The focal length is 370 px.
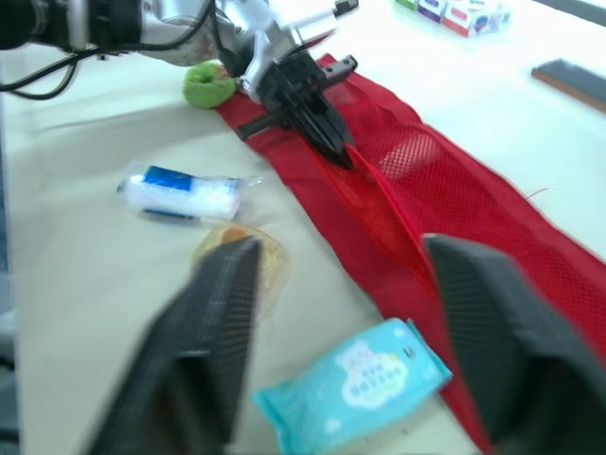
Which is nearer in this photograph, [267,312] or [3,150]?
[267,312]

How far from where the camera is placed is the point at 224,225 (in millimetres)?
287

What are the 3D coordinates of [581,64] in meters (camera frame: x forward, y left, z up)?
(0.505, -0.383, 0.227)

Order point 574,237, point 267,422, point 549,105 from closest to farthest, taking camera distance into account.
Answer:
point 267,422, point 574,237, point 549,105

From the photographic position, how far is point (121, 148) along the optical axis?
1.116ft

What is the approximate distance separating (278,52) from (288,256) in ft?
0.552

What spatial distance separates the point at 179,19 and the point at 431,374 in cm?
33.1

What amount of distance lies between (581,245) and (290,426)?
255mm

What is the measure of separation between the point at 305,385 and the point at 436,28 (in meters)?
0.575

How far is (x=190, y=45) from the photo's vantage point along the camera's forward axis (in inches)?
13.07

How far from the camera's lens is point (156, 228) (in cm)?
28.0

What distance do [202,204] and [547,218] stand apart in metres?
0.281

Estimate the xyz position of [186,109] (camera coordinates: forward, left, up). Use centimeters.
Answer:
(38.4, 12.4, 12.5)

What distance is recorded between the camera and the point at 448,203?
30.3cm

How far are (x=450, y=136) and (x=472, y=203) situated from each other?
3.71 inches

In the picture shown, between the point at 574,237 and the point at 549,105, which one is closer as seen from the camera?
the point at 574,237

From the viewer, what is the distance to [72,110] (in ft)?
1.230

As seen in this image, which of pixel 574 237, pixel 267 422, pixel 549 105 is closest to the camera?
pixel 267 422

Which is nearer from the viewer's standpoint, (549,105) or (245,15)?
(245,15)

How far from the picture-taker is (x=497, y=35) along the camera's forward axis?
0.557 m

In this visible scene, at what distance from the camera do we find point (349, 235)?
28.4 cm

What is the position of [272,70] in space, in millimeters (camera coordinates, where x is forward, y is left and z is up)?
(310, 27, 133)

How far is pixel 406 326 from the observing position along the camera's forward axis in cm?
22.1
